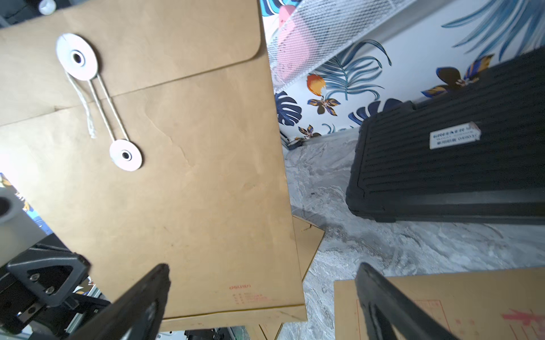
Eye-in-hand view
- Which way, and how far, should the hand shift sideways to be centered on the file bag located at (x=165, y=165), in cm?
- Left 9.2 centimetres
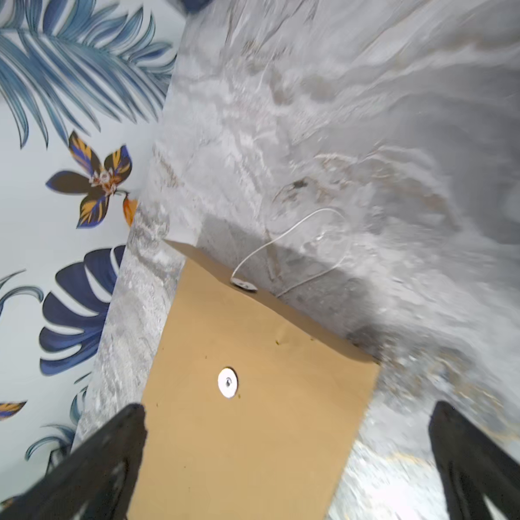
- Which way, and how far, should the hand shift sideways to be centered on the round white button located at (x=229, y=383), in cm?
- Left 5.9 centimetres
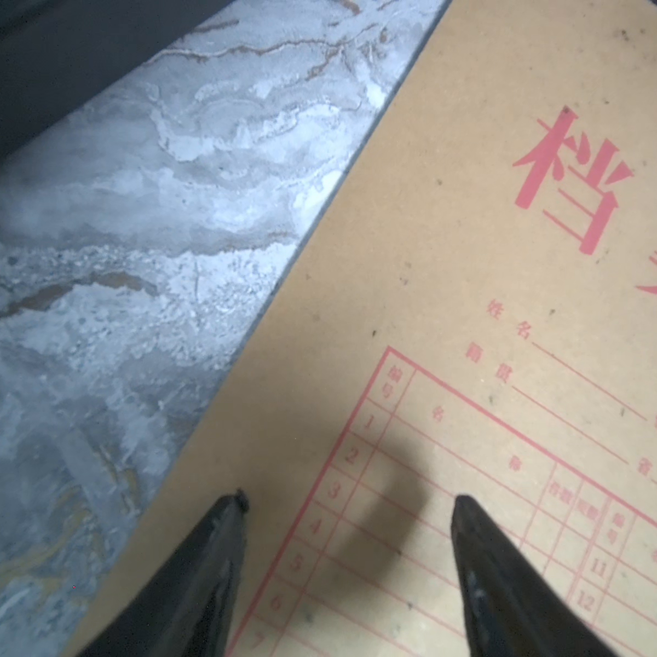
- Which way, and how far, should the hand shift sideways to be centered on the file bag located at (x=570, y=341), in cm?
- Right 6.9 centimetres
